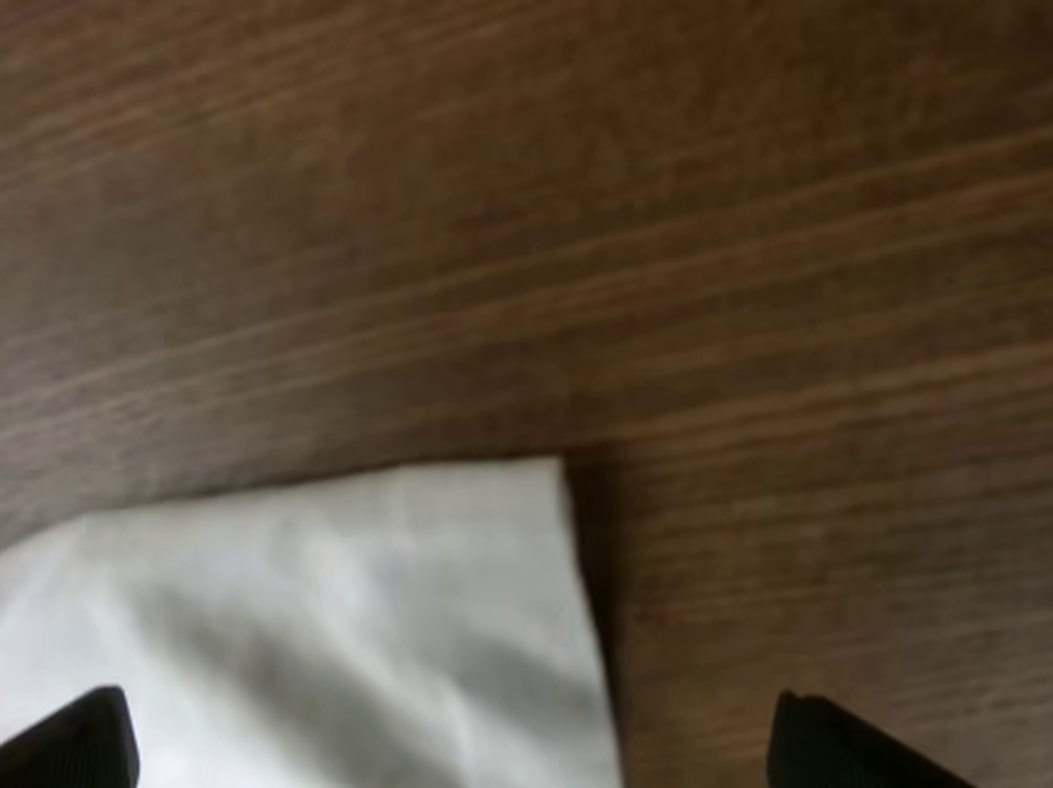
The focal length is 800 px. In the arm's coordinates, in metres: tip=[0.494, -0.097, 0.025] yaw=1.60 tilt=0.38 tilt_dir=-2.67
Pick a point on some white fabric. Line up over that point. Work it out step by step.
White fabric: at (334, 625)
Spot straight below the gripper: (504, 642)
Error right in the image ≈ -0.029 m
Error up in the image ≈ 0.001 m
Image right, in the arm's axes = (cos(yaw), sin(yaw)) = (cos(1.60), sin(1.60)) = (-0.029, 1.000)
Image up, in the arm's axes = (-sin(yaw), cos(yaw)) = (-1.000, -0.029)
Move = error right * image right + error up * image up = -0.029 * (-0.029, 1.000) + 0.001 * (-1.000, -0.029) = (0.000, -0.029) m
Target = tip + move = (0.494, -0.097) + (0.000, -0.029) = (0.494, -0.126) m
Distance to move = sqrt(0.000^2 + (-0.029)^2) = 0.029 m
Lined up before the move (within 0.02 m)? 0.029 >= 0.02, so no
